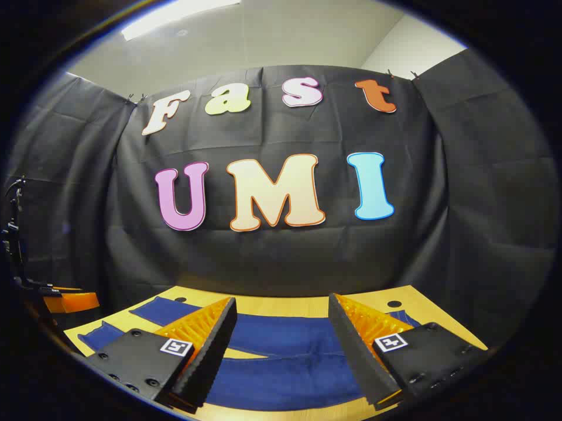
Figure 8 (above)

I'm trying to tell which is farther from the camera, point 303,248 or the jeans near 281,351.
point 303,248
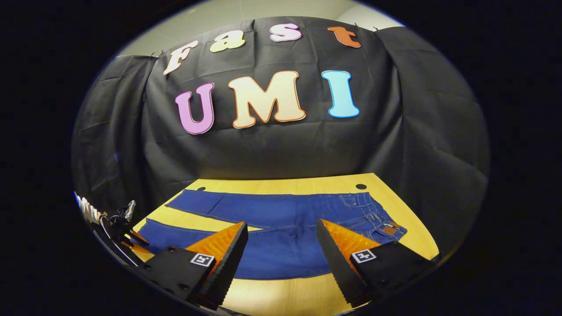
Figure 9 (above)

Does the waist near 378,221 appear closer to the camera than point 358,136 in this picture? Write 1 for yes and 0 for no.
1
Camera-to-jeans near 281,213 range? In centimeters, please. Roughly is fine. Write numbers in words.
forty-eight centimetres
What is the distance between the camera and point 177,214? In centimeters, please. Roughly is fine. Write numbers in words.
forty-three centimetres
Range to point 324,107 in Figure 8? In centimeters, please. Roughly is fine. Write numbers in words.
eighty-one centimetres
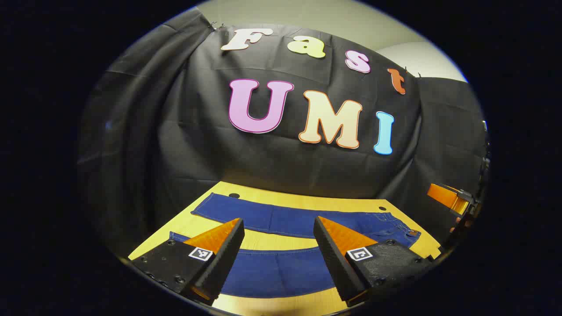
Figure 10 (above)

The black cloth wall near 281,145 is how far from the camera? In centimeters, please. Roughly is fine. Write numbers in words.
sixty-five centimetres
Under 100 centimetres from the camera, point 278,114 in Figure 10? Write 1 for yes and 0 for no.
1
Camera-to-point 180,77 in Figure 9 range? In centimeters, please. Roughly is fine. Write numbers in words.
fifty-eight centimetres
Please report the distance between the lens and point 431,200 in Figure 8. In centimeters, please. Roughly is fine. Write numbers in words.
seventy-three centimetres
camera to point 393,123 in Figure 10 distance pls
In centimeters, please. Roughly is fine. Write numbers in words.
sixty-two centimetres
